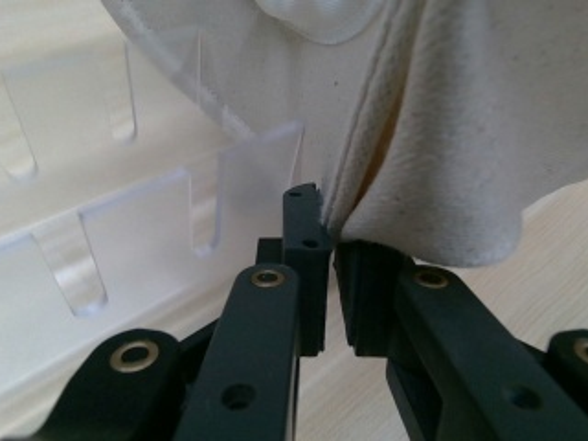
The real-world distance between pixel (443, 258) and pixel (309, 372) is approximately 85 millimeters.
Pixel (131, 153) and pixel (32, 291) are 91 millimeters apart.
Of pixel (432, 340) and pixel (131, 153), the more remote from the camera is pixel (131, 153).
Of the two, pixel (32, 291) and pixel (331, 362), the one nearest the camera is pixel (32, 291).
Straight-line distance, pixel (331, 362) to pixel (87, 282): 89 millimeters.
The scene depth at pixel (309, 372) is 146 millimeters.
Depth comparison of pixel (87, 282) and pixel (443, 258): the farther is pixel (87, 282).
